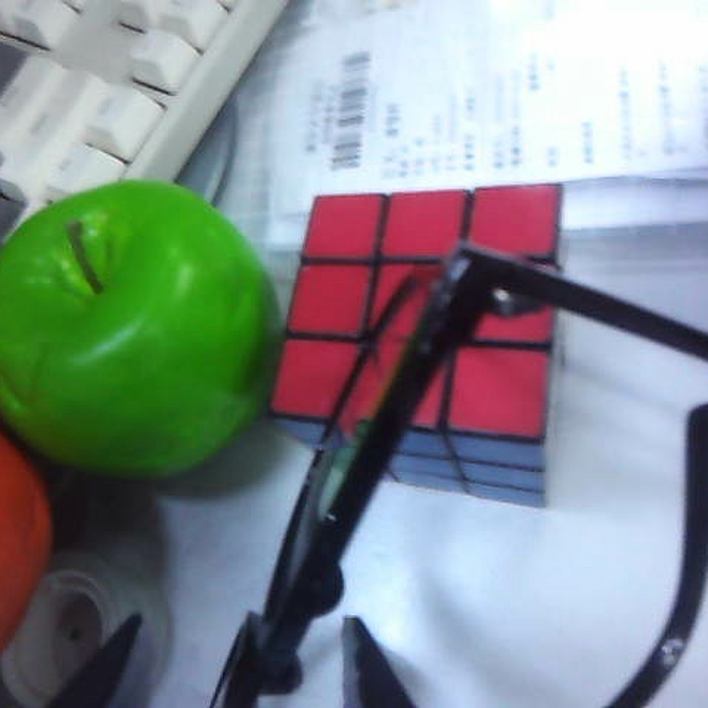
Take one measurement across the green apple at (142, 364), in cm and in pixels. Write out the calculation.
Physical size: about 7.7 cm
Endpoints: (60, 200), (191, 463)
Size in pixels = sqrt((191 - 60)^2 + (463 - 200)^2) = 294 px
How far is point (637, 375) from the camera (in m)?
0.174
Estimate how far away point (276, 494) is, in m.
0.195
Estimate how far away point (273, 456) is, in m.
0.200
